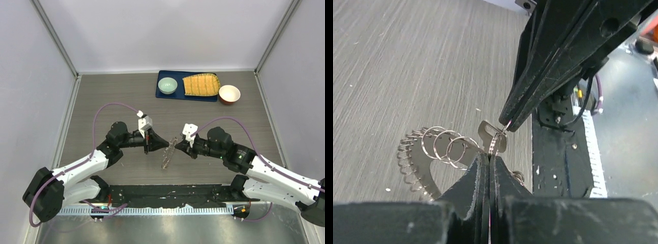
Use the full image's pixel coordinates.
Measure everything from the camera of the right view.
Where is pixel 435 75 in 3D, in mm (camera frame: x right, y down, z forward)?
(-103, -80, 433)

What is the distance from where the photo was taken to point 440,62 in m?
0.455

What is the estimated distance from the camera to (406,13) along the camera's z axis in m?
0.508

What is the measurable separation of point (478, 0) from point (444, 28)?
163 mm

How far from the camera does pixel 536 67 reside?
0.143 metres

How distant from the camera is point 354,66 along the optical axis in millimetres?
392

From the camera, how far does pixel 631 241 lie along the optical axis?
0.101ft

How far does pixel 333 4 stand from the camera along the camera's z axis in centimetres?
45.7

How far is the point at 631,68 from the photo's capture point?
659 mm

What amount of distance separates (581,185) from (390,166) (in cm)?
27.8

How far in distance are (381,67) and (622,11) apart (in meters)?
0.379

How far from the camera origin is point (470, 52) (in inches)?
19.59

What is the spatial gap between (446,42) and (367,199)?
0.323 metres

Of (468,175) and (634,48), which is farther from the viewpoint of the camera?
(634,48)

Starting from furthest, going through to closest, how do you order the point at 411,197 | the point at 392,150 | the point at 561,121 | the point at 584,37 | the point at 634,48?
the point at 634,48, the point at 561,121, the point at 392,150, the point at 411,197, the point at 584,37

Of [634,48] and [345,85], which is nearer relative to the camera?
[345,85]

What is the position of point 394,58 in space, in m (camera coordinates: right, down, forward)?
(-0.170, -0.107, 0.427)
